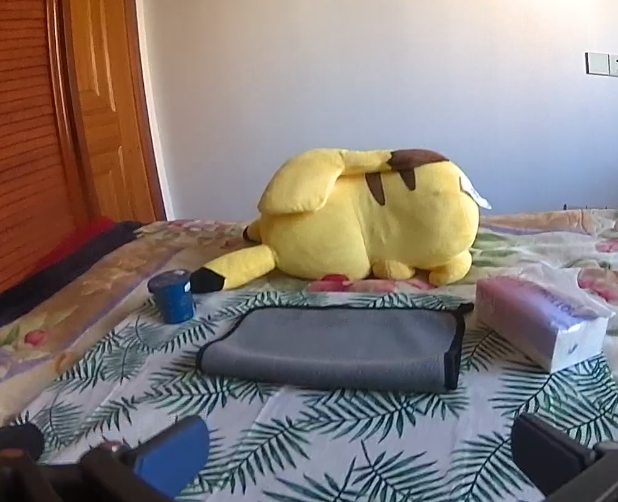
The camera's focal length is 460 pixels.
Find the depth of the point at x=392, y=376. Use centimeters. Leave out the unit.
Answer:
42.4
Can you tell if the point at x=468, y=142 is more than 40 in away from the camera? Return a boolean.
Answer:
true
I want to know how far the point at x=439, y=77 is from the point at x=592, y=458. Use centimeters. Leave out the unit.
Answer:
162.6
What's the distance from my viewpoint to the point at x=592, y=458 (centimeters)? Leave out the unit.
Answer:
7.6
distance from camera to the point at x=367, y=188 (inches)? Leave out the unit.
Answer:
29.1
